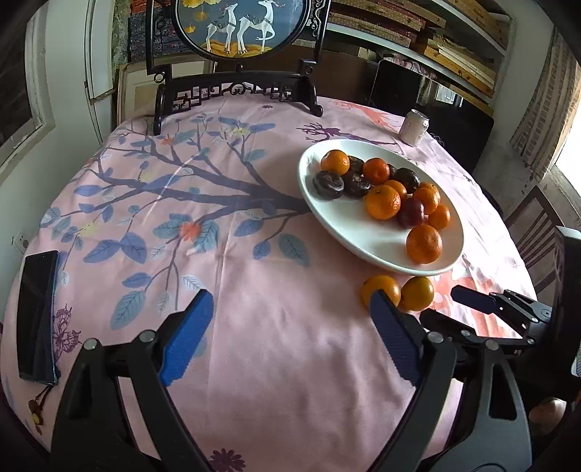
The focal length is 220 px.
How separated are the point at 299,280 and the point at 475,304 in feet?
0.607

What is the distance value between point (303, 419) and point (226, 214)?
215 mm

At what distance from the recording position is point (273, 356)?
0.511 ft

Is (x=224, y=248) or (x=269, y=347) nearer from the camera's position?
(x=269, y=347)

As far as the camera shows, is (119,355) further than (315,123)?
No

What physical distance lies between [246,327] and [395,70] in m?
1.287

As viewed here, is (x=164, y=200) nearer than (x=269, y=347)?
No

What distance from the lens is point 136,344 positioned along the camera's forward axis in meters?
0.064

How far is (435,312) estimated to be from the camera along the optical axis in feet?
0.481

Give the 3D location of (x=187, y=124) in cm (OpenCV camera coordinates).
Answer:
(-20.6, -21.1, 37.6)

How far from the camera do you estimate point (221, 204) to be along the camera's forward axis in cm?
25.1

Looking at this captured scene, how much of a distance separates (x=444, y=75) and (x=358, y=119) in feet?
3.779

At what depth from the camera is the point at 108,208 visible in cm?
22.0

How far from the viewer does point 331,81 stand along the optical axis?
97.2cm

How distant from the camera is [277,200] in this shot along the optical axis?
0.267 metres

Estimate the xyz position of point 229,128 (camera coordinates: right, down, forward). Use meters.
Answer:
(-0.113, -0.190, 0.375)

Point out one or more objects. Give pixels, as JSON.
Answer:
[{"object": "black phone", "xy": [37, 315]}, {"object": "wooden chair", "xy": [533, 235]}]

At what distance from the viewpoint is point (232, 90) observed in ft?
1.412
